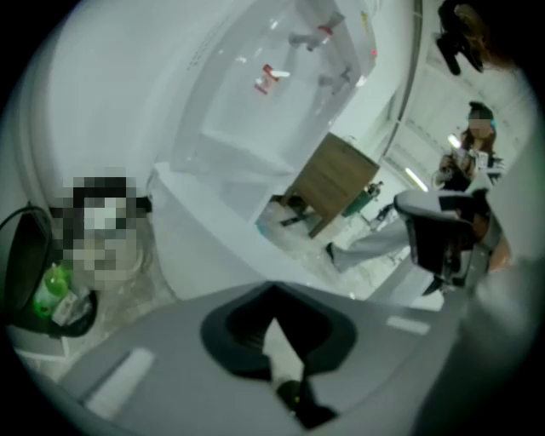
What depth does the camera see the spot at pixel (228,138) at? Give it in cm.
approximately 16.3 cm

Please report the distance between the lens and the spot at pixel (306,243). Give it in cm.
approximately 94.0 cm

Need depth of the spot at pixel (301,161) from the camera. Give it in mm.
approximately 306 mm

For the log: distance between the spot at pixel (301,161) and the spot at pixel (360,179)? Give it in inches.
approximately 27.0 in

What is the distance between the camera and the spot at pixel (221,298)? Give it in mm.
approximately 73 mm

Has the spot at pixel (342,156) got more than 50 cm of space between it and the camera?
yes

